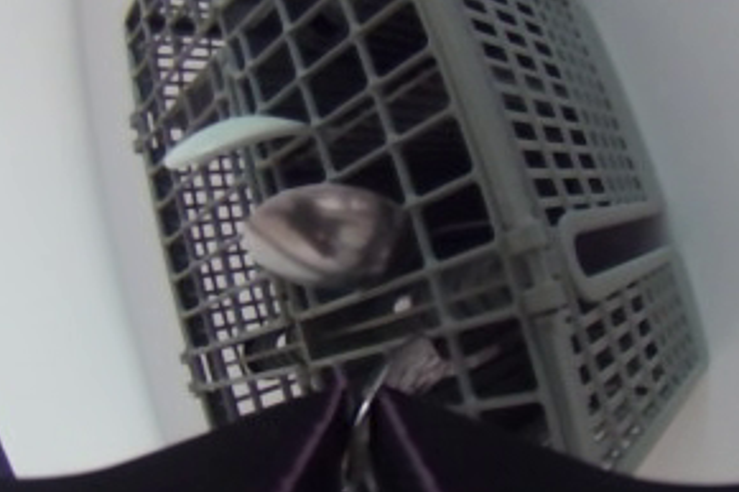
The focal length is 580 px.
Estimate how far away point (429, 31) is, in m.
0.122
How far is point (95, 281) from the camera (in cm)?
56.6
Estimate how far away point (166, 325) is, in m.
0.496
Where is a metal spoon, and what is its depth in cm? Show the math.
Location: (324, 228)
Opposite edges: (308, 283), (332, 184)
Span in the image = sqrt((332 - 308)**2 + (283 - 184)**2) = 102 px
True span ~ 2.2 cm
Depth = focal length * true span / span in the image = 580 * 2.2 / 102 = 12.5 cm
